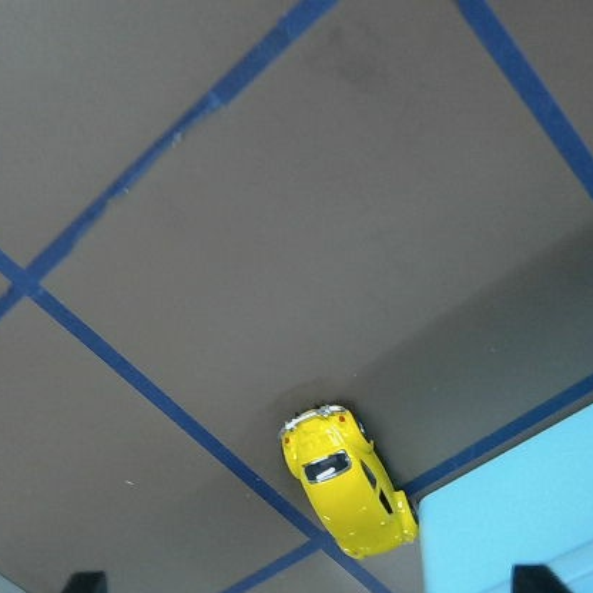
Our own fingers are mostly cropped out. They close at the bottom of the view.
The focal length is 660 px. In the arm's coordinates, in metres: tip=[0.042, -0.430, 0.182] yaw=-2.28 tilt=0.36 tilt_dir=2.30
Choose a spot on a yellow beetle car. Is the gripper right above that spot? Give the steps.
Yellow beetle car: at (328, 452)
Going straight down, the gripper lands at: (296, 283)
Offset right in the picture ≈ 0.016 m
Offset up in the picture ≈ -0.086 m
Picture right, in the arm's axes = (cos(yaw), sin(yaw)) = (cos(-2.28), sin(-2.28)) = (-0.651, -0.759)
Picture up, in the arm's axes = (-sin(yaw), cos(yaw)) = (0.759, -0.651)
Move = offset right * picture right + offset up * picture up = 0.016 * (-0.651, -0.759) + (-0.086) * (0.759, -0.651) = (-0.076, 0.044) m
Target = tip + move = (0.042, -0.430) + (-0.076, 0.044) = (-0.034, -0.386) m
Length of the move = sqrt((-0.076)^2 + 0.044^2) = 0.088 m
Lined up (within 0.02 m)? 0.088 >= 0.02, so no
